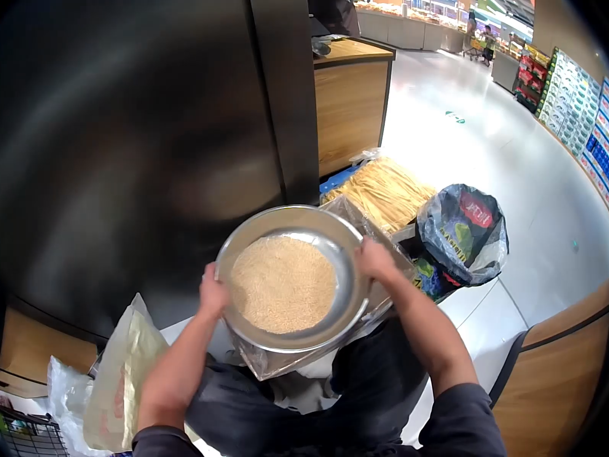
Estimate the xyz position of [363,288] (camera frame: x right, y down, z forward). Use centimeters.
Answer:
(13.8, 13.8, 51.4)

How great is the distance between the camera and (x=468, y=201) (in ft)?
1.754

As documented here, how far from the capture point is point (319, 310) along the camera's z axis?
21.92 inches

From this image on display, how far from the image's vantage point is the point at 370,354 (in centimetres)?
42.8

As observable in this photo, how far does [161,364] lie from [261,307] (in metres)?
0.308

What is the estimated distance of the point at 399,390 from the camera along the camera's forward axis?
1.135ft

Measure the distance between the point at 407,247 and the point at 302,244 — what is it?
1.024 feet

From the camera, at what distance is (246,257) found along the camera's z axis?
62.0 cm

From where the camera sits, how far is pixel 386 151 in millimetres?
1138

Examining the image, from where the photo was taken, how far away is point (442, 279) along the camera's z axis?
0.500 m

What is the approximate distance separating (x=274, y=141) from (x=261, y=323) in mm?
431

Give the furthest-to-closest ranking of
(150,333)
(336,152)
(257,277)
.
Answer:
(336,152) → (257,277) → (150,333)

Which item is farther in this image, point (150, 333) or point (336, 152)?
point (336, 152)

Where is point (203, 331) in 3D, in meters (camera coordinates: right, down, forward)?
(-0.183, 0.190, 0.371)

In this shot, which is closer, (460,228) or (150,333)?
(150,333)

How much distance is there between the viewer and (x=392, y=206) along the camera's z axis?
0.912m

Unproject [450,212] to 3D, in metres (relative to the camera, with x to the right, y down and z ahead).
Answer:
(0.433, -0.046, 0.591)

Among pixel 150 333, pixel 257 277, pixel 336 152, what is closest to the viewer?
pixel 150 333

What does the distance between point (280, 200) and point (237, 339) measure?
0.388 m

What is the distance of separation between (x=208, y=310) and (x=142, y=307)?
164 millimetres

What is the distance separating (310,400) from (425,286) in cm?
59.6

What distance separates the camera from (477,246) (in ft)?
1.833
